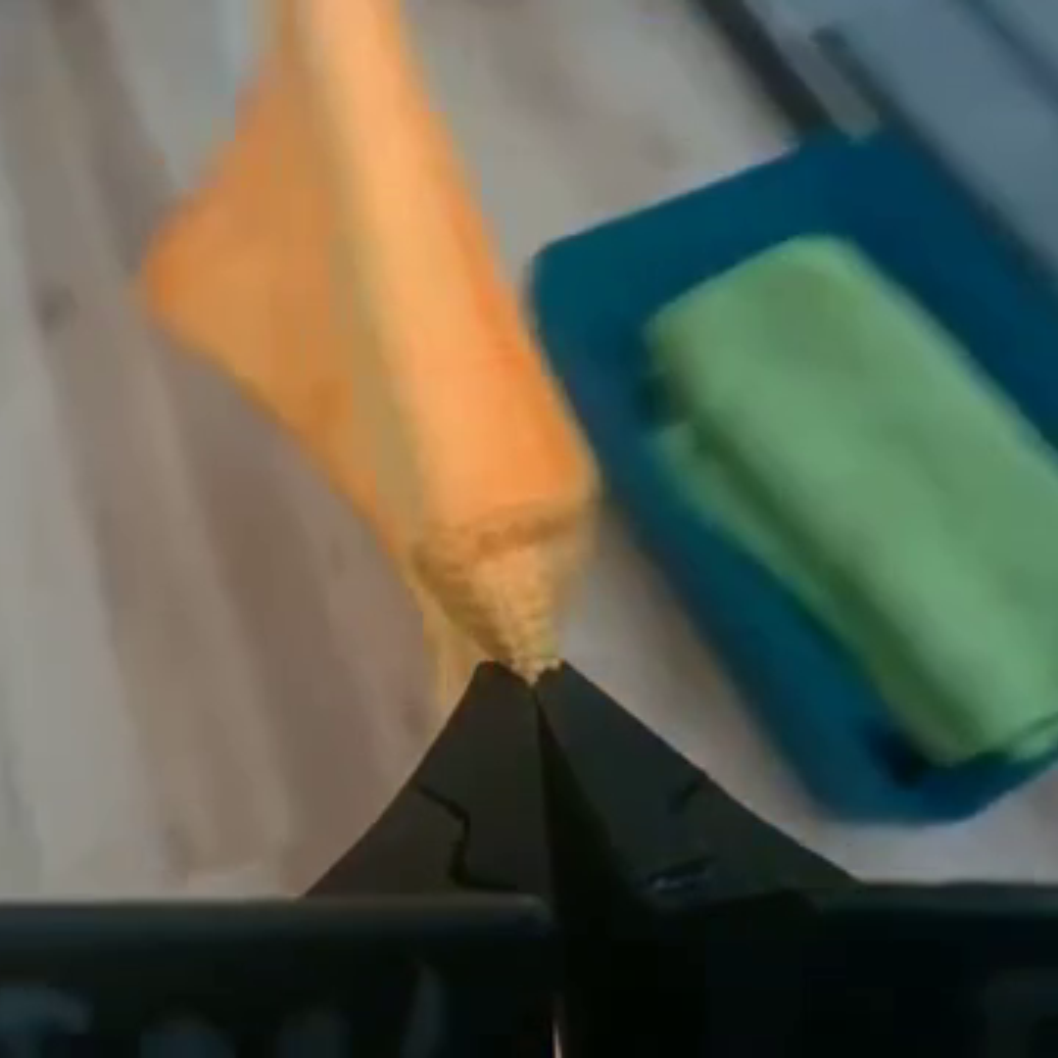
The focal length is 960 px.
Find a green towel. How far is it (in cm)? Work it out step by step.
Pixel: (850, 451)
Endpoints: (799, 598), (1011, 407)
Span in pixels = sqrt((1011 - 799)^2 + (598 - 407)^2) = 285 px
True span: about 10.7 cm
Distance from the camera = focal length * true span / span in pixels = 960 * 10.7 / 285 = 36.0 cm
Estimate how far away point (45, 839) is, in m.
0.337
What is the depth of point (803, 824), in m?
0.356
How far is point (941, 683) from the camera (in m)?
0.329
